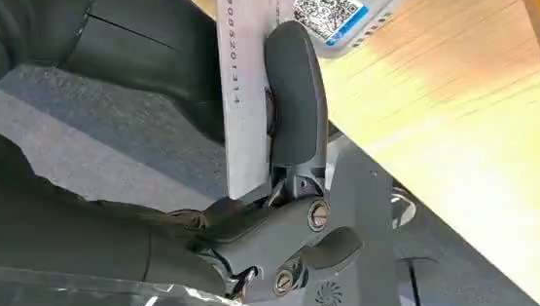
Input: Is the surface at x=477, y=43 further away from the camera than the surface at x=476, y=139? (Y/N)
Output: N
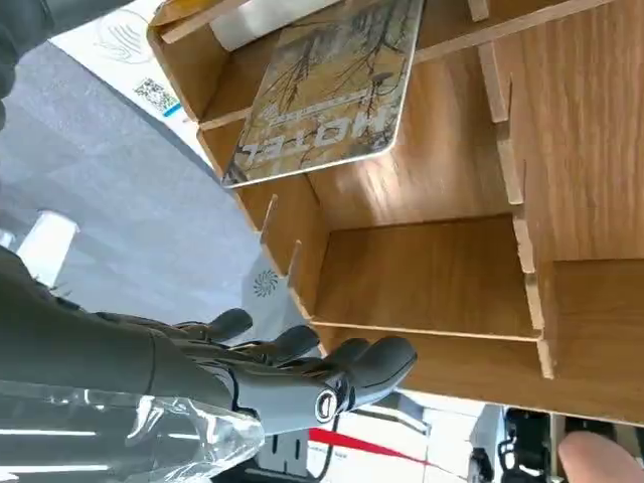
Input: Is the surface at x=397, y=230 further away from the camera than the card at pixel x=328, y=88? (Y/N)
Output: Y
